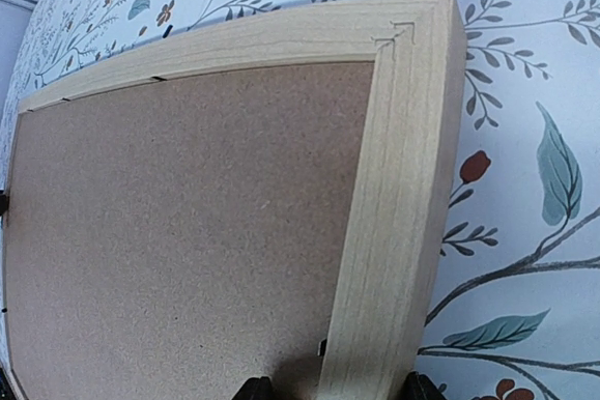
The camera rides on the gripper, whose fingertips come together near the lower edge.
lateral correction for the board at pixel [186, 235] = left
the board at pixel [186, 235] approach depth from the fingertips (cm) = 4.7
